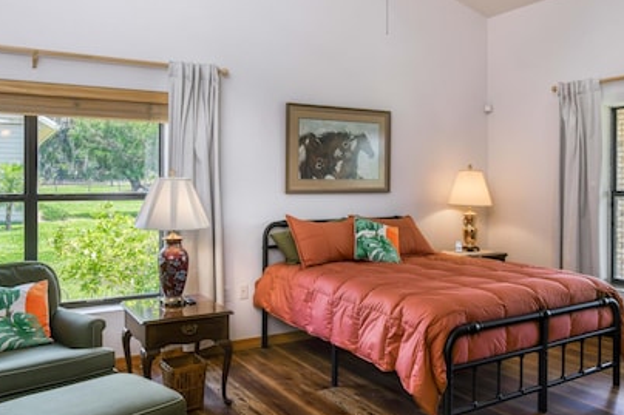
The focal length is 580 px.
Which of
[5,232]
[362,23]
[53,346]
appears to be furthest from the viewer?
[362,23]

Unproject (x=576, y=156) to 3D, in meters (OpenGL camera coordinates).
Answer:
(2.25, 0.43, -4.77)

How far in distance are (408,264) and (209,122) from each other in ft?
5.97

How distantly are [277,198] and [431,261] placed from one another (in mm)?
1345

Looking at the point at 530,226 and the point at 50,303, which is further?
the point at 530,226

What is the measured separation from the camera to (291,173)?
4764 mm

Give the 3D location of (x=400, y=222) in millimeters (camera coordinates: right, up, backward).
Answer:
(776, -135, -4972)

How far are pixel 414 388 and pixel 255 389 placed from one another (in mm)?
1311

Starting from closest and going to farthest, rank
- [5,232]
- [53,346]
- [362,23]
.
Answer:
[53,346] < [5,232] < [362,23]

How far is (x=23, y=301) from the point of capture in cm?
313

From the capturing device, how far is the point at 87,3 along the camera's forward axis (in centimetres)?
398

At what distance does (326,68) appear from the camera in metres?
4.91

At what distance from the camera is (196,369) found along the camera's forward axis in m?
3.28

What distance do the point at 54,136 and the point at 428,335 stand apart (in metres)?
2.89

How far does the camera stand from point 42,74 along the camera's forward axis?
3.88 m

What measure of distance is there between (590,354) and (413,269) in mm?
1620

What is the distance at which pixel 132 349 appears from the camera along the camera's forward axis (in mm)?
4265

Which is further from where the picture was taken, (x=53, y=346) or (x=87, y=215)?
(x=87, y=215)

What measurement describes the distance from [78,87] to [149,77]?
0.48 metres

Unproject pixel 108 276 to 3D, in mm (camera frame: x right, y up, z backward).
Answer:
(-1472, -508, -4300)

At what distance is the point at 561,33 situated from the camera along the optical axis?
5043 mm

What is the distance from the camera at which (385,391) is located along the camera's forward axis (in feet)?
11.8
